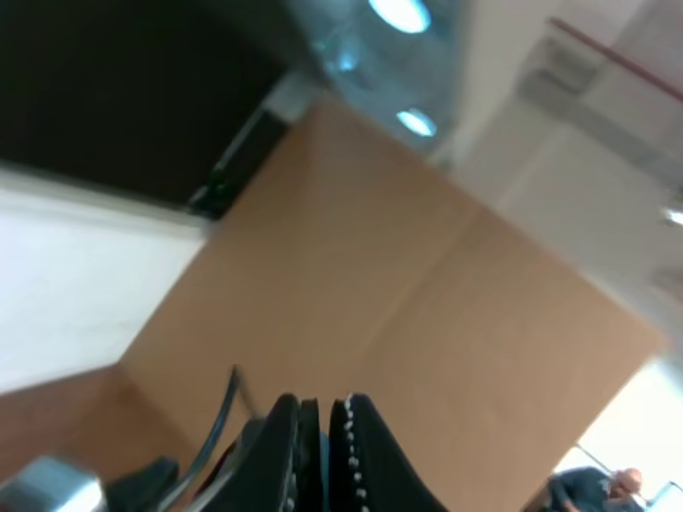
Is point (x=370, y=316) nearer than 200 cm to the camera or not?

yes

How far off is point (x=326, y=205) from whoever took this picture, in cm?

approx. 94.5 cm

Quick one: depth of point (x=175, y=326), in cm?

approx. 100.7 cm

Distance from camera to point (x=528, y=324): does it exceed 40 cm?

yes

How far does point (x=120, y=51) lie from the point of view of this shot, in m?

approx. 0.607 m

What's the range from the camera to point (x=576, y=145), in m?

approx. 2.820 m

